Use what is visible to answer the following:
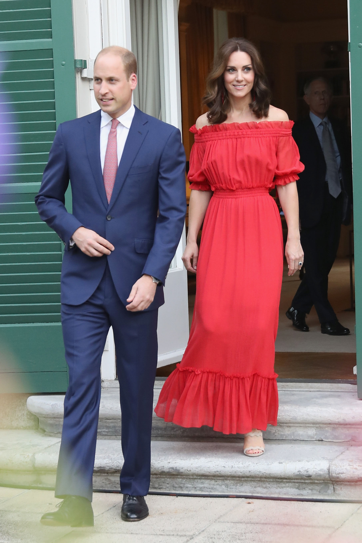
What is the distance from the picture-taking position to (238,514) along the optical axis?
6.09 meters

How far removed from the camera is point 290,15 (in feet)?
81.2

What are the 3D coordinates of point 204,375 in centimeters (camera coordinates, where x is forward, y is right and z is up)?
(666, 11, -47)

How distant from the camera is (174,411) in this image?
266 inches

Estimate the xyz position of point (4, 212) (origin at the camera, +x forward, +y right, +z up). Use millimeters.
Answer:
(7898, -949, 316)

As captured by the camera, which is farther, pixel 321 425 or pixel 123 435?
pixel 321 425

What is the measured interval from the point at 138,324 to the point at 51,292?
220cm

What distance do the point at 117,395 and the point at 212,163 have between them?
1.69 meters

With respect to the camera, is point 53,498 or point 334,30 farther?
point 334,30

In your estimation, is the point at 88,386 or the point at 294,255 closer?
the point at 88,386

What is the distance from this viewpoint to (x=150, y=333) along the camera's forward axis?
586cm

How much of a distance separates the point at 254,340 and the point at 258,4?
16.8 metres

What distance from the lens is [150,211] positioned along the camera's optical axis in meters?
5.80

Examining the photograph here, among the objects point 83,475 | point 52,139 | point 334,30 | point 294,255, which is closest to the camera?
point 83,475

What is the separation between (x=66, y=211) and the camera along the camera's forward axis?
228 inches

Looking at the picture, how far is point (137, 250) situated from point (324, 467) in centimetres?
139

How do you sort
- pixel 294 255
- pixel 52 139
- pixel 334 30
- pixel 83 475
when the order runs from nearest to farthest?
pixel 83 475 → pixel 294 255 → pixel 52 139 → pixel 334 30

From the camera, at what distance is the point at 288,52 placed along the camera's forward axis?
25.2 m

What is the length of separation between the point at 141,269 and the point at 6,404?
2709 mm

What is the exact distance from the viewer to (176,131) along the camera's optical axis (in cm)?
577

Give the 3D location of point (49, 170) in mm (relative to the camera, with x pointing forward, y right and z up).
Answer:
(5824, -520, 399)

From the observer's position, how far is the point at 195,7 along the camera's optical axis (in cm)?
1905

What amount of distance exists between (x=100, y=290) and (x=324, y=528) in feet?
4.18
